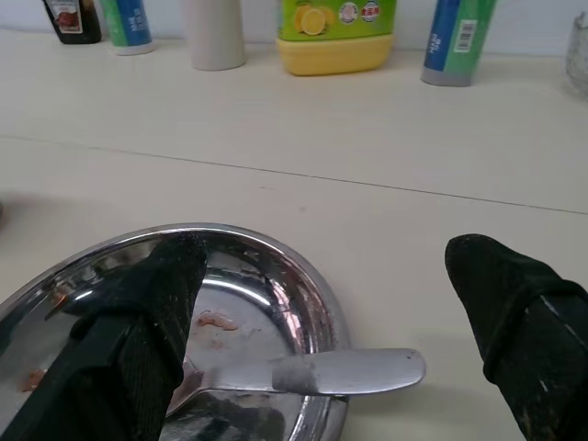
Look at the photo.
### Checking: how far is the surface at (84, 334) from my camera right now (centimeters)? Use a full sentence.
The surface at (84, 334) sits 6.3cm from the camera.

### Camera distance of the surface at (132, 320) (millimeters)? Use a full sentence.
The depth of the surface at (132, 320) is 64mm.

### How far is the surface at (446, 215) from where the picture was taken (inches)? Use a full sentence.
In camera coordinates, the surface at (446, 215) has a depth of 9.2in.

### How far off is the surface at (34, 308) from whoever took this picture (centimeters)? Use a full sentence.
The distance from the camera to the surface at (34, 308) is 16.5cm.

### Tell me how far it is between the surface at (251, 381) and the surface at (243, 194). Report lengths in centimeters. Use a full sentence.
Taking depth into account, the surface at (251, 381) and the surface at (243, 194) are 14.8cm apart.

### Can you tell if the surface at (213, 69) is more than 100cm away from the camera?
Nope

